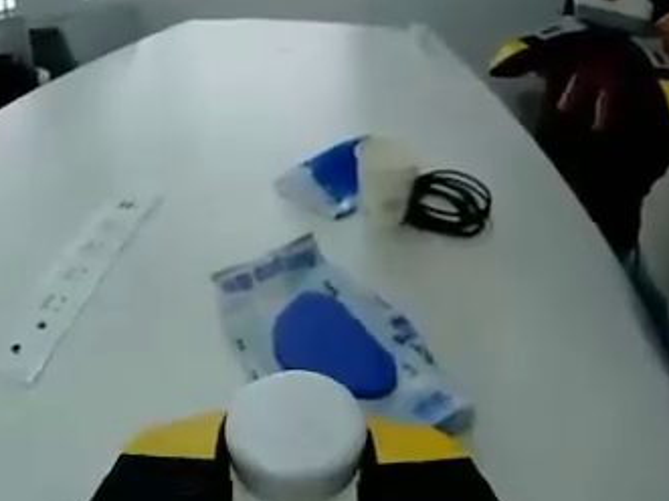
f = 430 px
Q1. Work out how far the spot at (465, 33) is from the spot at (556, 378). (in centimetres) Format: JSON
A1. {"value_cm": 212.3}

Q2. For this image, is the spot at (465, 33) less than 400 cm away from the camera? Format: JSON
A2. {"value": true}

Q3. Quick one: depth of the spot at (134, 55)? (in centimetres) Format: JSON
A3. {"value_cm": 111.6}

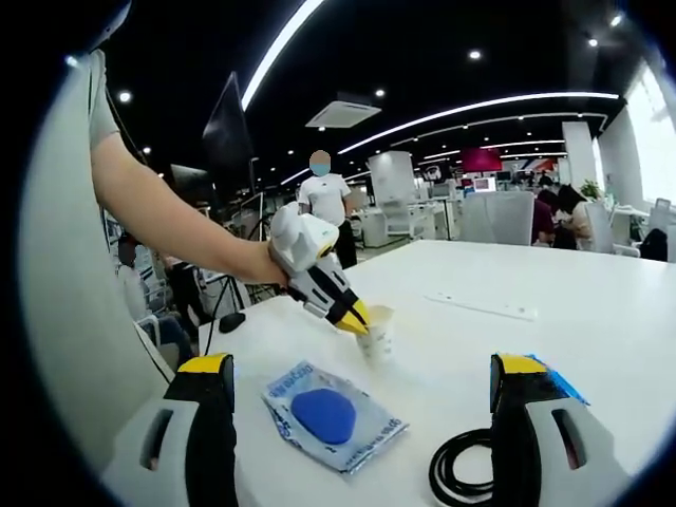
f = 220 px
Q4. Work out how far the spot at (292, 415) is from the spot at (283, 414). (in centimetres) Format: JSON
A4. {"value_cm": 1.5}

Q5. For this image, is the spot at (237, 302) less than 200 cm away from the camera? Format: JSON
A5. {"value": true}

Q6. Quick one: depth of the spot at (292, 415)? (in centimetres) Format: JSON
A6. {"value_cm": 26.2}

